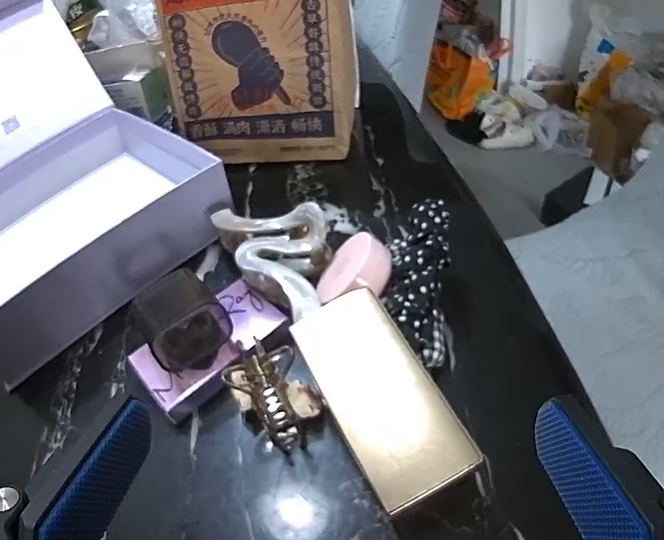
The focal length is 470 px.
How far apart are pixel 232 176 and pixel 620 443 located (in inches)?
20.45

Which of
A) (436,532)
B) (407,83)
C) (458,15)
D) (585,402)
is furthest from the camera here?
(458,15)

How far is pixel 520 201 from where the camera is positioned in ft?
4.950

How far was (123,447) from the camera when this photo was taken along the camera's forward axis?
3.67 inches

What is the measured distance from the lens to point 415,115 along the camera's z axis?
47.5 cm

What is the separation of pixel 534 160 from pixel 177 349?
1764 millimetres

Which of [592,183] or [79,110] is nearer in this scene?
[79,110]

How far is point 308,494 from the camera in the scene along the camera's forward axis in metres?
0.208

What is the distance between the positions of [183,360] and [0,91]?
0.404 meters

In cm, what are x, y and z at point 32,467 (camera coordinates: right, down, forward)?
(-18.1, 11.9, 22.3)

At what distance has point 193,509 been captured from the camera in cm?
20.6

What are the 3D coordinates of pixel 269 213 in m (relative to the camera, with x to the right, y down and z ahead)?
(-0.050, -0.044, 0.371)

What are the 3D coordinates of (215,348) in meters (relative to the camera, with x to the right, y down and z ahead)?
(-0.063, 0.043, 0.248)

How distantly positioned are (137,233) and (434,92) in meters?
1.937

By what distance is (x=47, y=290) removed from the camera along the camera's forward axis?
0.263 m

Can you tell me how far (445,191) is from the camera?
0.371m

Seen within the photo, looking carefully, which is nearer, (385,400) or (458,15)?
(385,400)

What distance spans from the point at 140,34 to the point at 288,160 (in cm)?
31.6

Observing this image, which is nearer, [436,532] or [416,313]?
[436,532]

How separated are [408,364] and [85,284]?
217 mm

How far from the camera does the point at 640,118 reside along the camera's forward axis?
1.381 m

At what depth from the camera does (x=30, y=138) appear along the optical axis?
0.400 meters

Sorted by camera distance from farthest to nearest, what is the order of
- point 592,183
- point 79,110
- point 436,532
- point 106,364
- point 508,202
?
1. point 508,202
2. point 592,183
3. point 79,110
4. point 106,364
5. point 436,532
